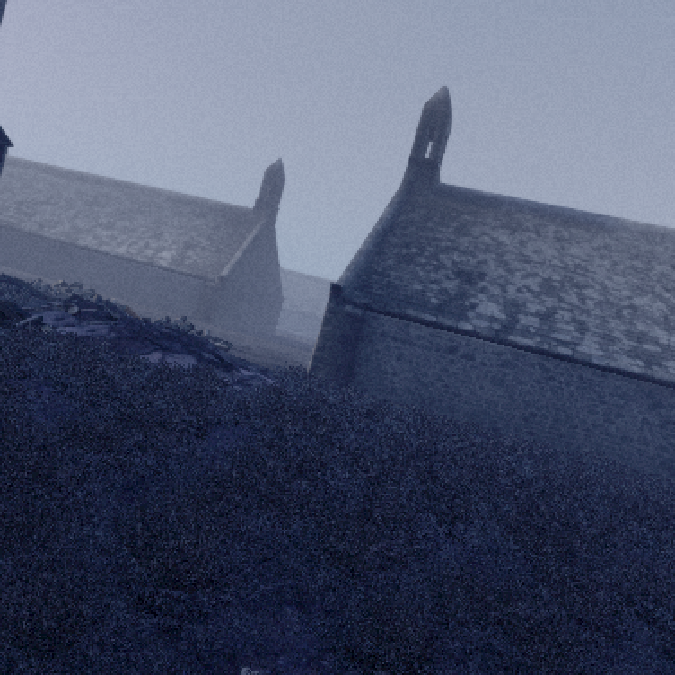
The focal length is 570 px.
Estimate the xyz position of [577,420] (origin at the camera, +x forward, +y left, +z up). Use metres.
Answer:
(18.05, -7.27, -2.56)

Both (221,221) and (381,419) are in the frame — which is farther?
(221,221)

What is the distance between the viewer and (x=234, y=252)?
3987cm

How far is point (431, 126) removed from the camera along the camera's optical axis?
24.9m

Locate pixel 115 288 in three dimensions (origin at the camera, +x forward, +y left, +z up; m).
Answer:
(39.04, 15.49, 3.44)

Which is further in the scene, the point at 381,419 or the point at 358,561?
the point at 381,419

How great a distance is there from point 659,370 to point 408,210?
10885 millimetres

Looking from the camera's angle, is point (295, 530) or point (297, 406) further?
point (297, 406)

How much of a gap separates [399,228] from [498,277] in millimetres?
4360

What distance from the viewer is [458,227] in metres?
23.0

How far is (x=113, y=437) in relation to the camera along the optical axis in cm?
483

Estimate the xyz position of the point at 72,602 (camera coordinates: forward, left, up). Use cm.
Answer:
(243, 116, -116)

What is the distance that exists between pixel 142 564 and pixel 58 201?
47.1m

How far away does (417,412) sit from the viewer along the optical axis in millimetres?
13836

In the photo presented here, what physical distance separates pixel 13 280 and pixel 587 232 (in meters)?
22.1

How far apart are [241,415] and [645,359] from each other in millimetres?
14473

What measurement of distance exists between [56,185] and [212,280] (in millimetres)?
18916

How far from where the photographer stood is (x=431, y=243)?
2207 cm

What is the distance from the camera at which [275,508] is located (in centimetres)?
440

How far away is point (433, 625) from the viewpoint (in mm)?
3618

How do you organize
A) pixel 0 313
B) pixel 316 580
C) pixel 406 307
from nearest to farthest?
pixel 316 580 → pixel 0 313 → pixel 406 307

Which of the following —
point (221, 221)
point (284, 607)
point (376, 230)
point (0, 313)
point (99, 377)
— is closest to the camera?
point (284, 607)

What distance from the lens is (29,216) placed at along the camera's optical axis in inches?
1649
